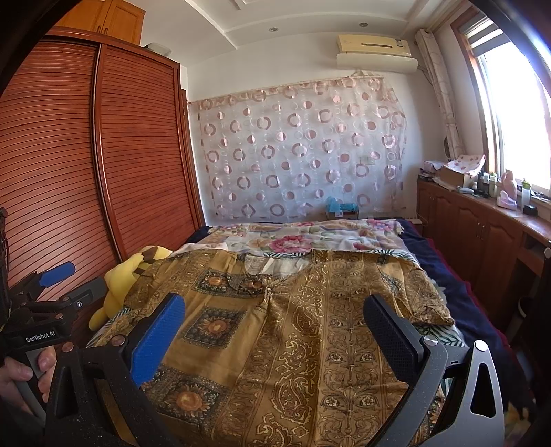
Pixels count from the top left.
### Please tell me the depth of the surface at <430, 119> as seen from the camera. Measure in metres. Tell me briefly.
Its depth is about 1.559 m.

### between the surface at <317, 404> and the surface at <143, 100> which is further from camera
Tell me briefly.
I think the surface at <143, 100>.

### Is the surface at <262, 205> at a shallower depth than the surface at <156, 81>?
No

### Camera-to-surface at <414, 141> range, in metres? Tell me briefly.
I'd say 1.705 m.

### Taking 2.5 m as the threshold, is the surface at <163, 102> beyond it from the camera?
No

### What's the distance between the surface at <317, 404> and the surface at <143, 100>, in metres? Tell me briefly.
Looks like 1.410 m.

